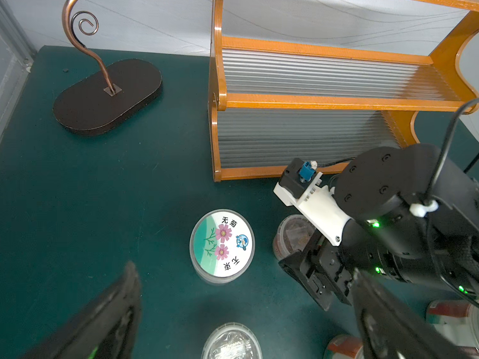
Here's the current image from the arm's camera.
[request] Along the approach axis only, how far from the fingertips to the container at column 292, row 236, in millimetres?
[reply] 179mm
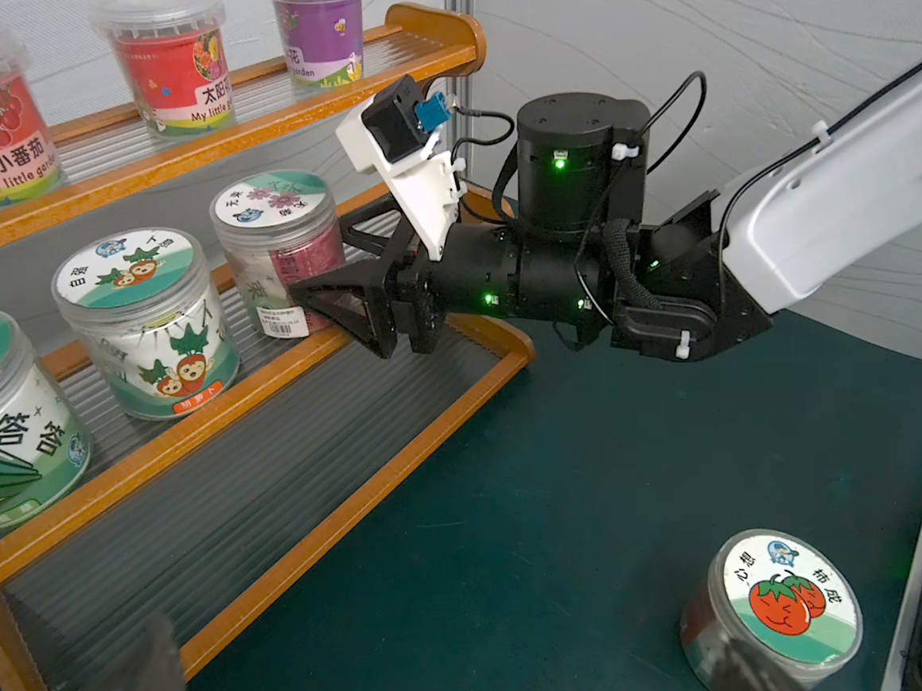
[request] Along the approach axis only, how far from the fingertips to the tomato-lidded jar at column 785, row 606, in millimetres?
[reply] 168mm
